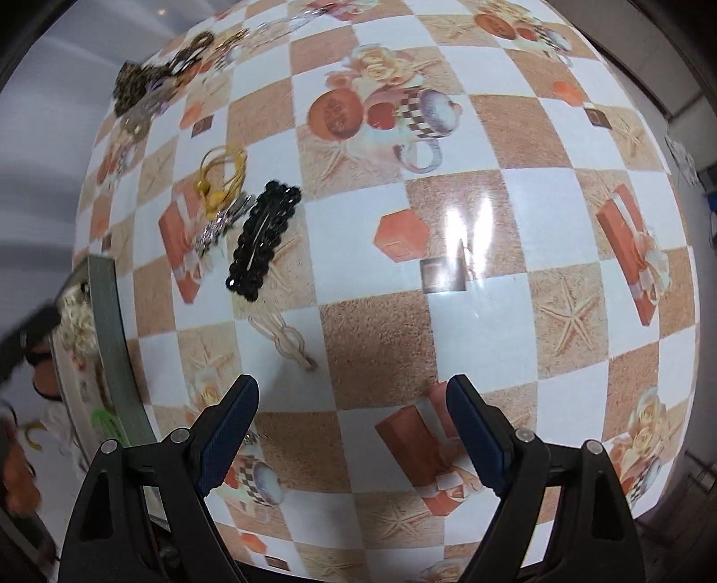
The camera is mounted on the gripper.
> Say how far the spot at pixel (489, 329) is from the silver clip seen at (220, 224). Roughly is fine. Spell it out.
Nineteen centimetres.
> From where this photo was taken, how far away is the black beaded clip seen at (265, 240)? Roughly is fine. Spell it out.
Seventeen centimetres.
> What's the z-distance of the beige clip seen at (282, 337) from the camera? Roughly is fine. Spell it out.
Seventeen centimetres.
